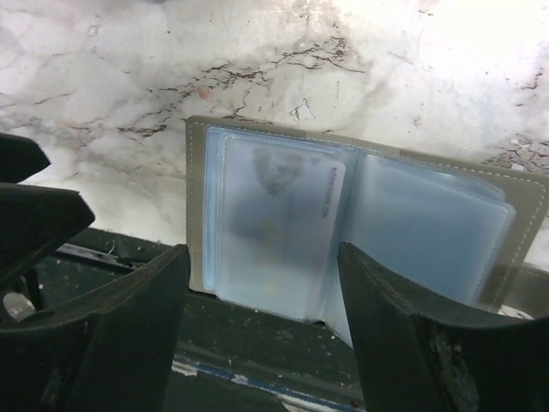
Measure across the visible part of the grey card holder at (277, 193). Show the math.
Real span ≈ 16.4 cm
Opposite edges: (187, 208), (514, 272)
Apparent span = √((514 - 187)² + (272 - 208)²) = 333 px
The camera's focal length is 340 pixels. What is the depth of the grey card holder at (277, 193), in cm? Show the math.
Depth = focal length · real span / apparent span = 340 · 16.4 / 333 = 16.7 cm
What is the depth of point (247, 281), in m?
0.182
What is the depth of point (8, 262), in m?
0.099
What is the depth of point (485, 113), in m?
0.134
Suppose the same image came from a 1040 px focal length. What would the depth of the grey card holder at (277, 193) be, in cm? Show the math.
Depth = focal length · real span / apparent span = 1040 · 16.4 / 333 = 51.2 cm
